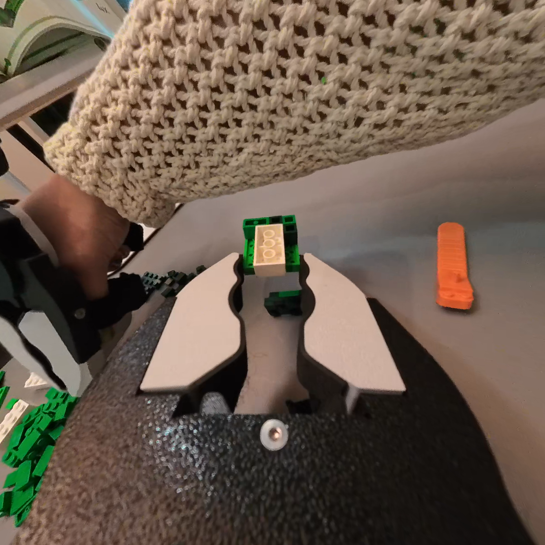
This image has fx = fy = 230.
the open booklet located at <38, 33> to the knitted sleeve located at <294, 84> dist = 26 cm
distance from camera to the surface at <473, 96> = 10 cm
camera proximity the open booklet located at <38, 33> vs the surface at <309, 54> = the surface at <309, 54>
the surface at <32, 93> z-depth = 22 cm
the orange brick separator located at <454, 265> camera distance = 16 cm
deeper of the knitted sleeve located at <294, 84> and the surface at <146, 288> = the surface at <146, 288>
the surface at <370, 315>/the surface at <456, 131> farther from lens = the surface at <456, 131>
